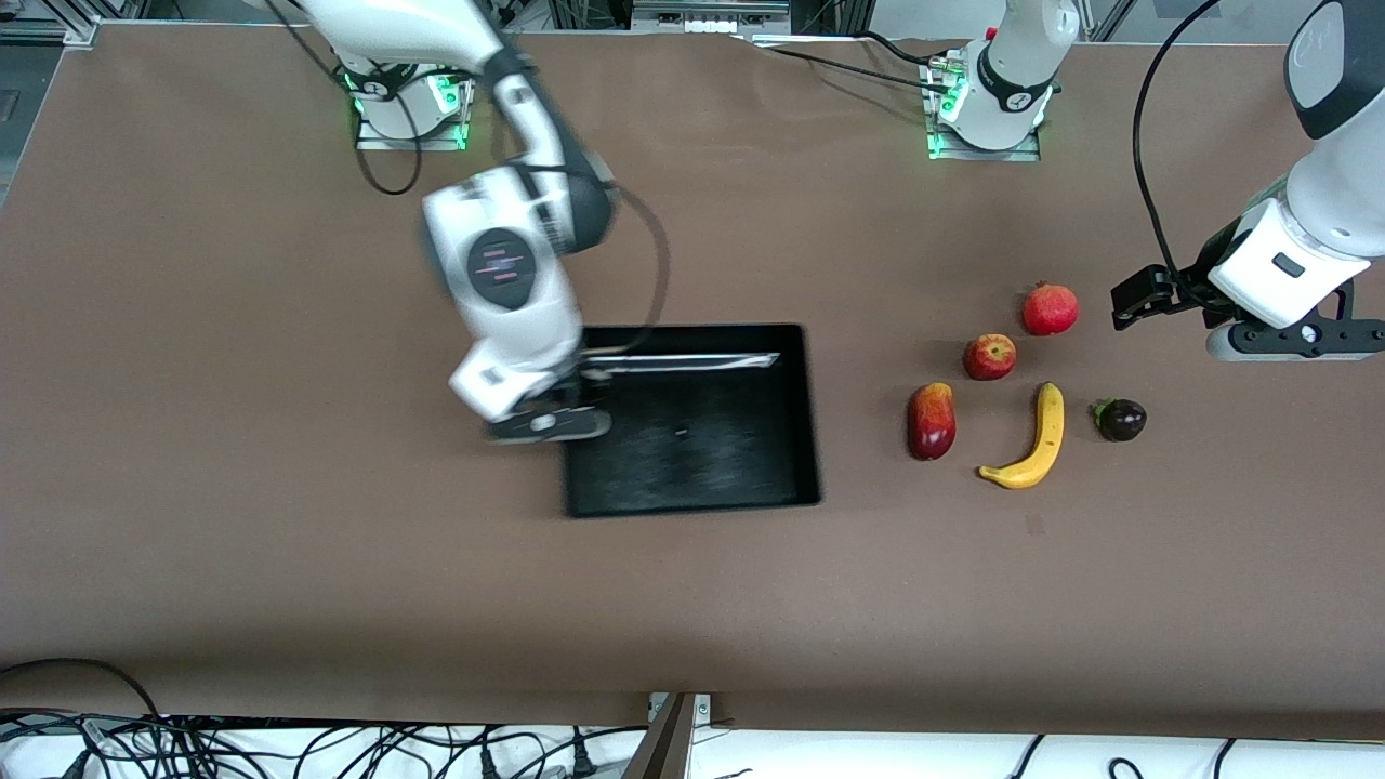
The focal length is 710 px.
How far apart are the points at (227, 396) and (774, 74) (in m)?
1.067
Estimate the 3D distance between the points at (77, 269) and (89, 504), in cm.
41.9
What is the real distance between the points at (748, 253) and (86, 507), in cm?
108.7
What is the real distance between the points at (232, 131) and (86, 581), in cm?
78.8
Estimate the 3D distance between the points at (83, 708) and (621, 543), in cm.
76.0
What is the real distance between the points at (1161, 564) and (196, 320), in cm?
154.4
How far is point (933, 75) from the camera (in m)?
1.303
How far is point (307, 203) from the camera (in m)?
1.226
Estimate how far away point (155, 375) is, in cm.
112.2
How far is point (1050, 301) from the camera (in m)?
1.087
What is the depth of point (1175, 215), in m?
1.215
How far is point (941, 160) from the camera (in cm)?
124.8
